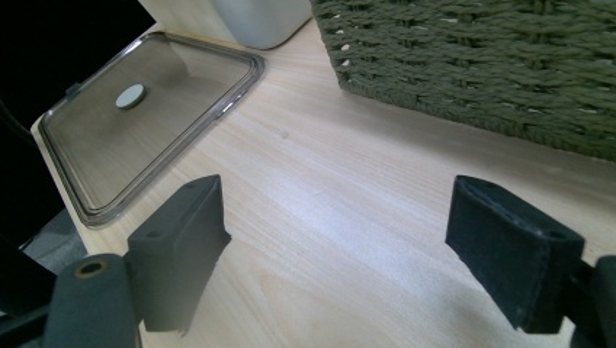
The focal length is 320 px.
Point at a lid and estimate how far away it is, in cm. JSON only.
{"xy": [130, 118], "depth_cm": 32.6}
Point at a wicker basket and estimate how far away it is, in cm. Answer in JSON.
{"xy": [499, 64], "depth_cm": 13.3}
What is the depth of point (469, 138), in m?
0.164
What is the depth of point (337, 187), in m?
0.178
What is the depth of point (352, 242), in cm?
15.5
